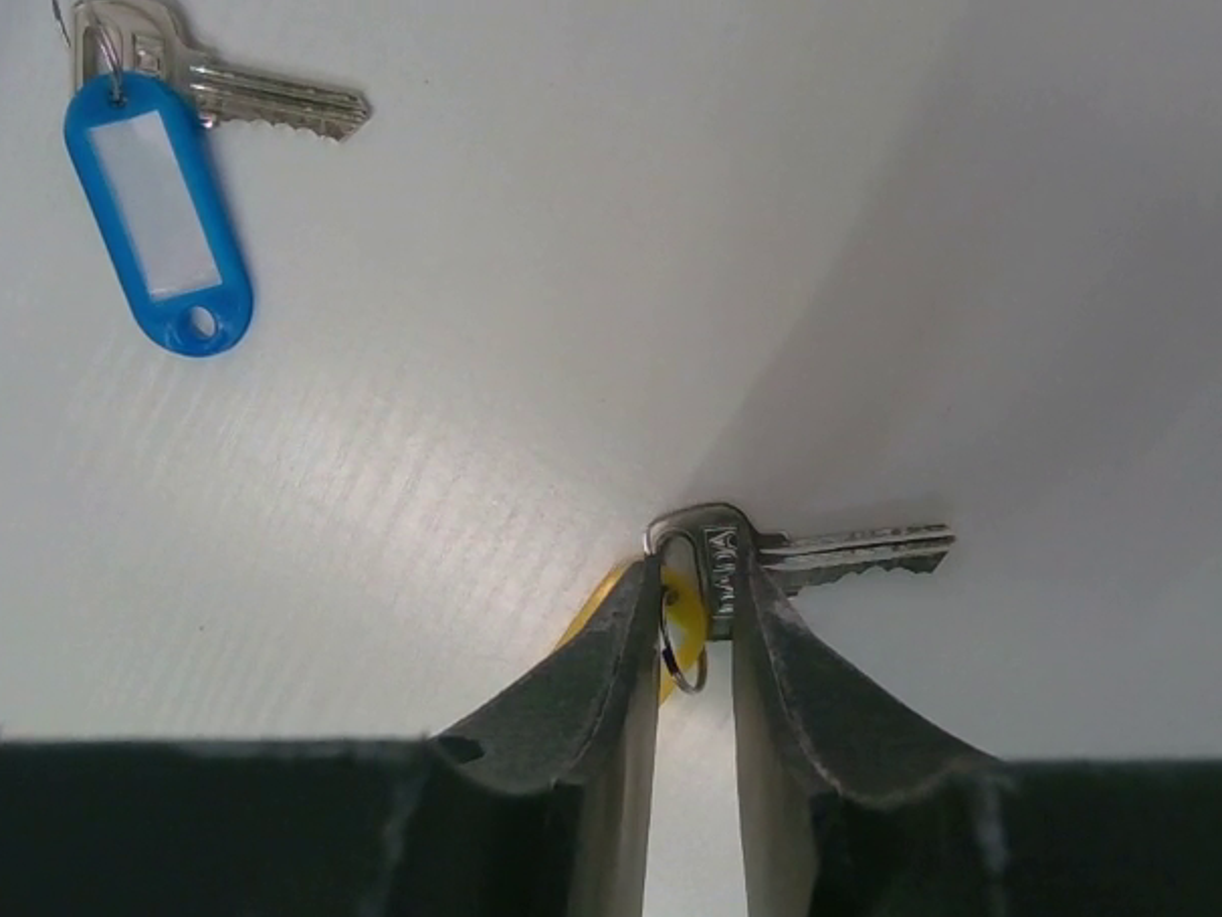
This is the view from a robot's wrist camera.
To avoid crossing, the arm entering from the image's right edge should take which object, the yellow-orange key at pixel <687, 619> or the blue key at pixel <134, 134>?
The yellow-orange key
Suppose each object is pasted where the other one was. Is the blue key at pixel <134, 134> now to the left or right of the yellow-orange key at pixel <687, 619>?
Right
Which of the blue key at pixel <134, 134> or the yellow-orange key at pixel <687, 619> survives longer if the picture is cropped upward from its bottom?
The blue key
